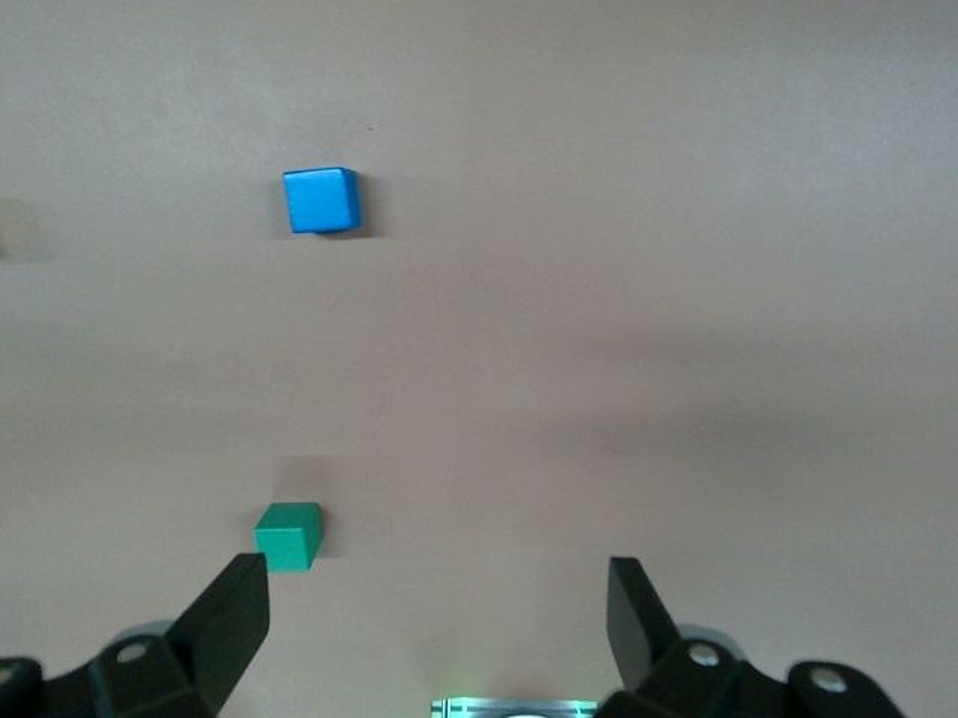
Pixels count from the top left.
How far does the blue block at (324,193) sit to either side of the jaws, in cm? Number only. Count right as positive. -11.6
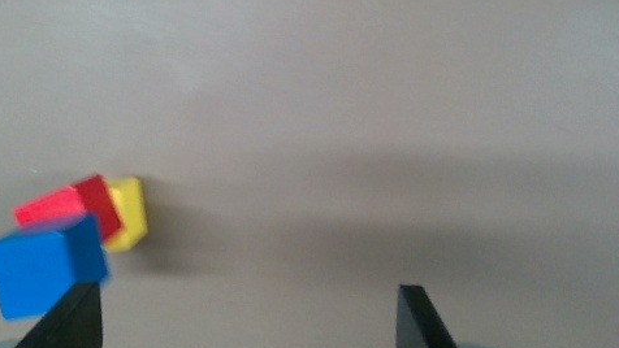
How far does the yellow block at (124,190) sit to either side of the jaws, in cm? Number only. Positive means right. -12.6
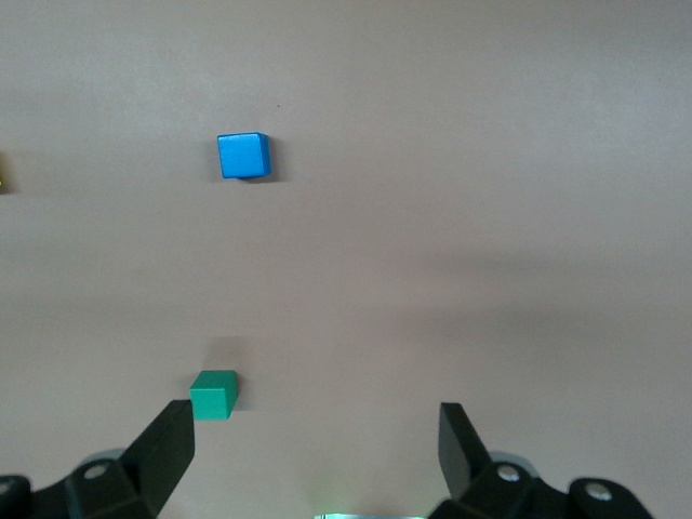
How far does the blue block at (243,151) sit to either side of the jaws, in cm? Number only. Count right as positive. -10.8
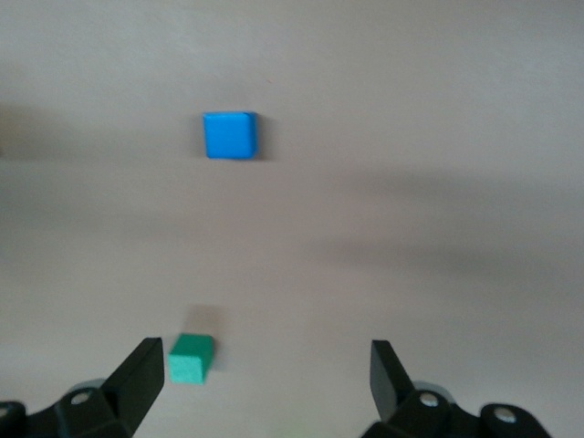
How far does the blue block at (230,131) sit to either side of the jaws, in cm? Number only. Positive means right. -5.7
